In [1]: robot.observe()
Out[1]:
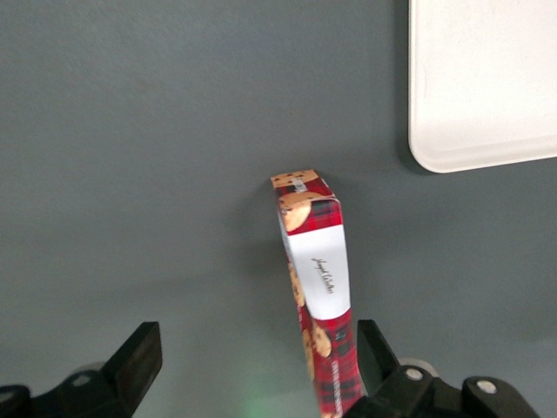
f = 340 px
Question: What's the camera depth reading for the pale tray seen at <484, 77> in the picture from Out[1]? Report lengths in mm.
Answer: 282 mm

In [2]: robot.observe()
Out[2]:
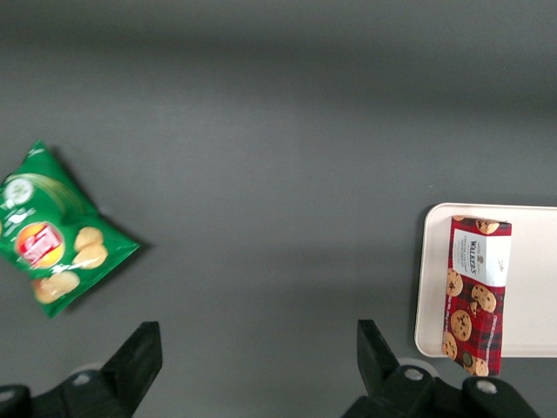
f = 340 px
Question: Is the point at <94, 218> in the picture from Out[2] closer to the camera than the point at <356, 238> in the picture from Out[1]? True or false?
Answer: false

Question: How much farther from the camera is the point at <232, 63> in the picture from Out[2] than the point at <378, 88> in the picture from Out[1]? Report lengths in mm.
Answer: 224 mm

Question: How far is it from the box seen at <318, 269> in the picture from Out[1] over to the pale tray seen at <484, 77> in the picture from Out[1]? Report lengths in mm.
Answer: 216 mm

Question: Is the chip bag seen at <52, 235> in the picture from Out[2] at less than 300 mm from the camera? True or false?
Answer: false

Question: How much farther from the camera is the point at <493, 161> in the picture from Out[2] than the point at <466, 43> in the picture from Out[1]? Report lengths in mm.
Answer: 278 mm

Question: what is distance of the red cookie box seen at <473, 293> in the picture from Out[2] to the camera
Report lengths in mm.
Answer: 498 mm

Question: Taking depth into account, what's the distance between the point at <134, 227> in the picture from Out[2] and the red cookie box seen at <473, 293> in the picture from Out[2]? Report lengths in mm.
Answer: 519 mm

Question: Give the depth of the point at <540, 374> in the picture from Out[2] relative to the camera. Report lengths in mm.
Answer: 598 mm

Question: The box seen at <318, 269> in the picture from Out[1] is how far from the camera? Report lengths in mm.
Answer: 235 mm

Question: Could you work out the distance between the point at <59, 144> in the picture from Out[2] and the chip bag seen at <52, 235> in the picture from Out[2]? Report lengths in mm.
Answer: 142 mm

